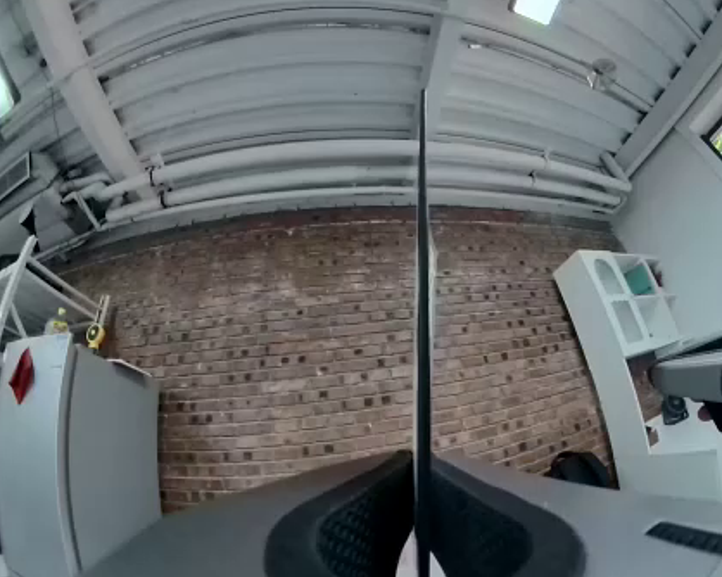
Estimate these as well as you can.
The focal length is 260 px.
Query: From the camera, how far is the surface at (x=557, y=221)? Answer in a sentence.
Result: The estimated depth of the surface at (x=557, y=221) from the camera is 5.7 feet.
Query: dist the surface at (x=228, y=164) to the surface at (x=586, y=118)? Answer in a sentence.
Result: Going straight from the surface at (x=228, y=164) to the surface at (x=586, y=118) covers 8.2 feet.
Query: Is the surface at (x=228, y=164) in excess of 8 feet from the lens?
Result: nope
Query: Nearer to camera: the surface at (x=586, y=118), or the surface at (x=304, y=434)? Answer in a sentence.
Result: Of the two, the surface at (x=586, y=118) and the surface at (x=304, y=434), the one nearest the camera is the surface at (x=304, y=434).
Query: How far does the camera sit from the surface at (x=524, y=180)? Answer in a sentence.
Result: The surface at (x=524, y=180) is at a depth of 5.0 feet.
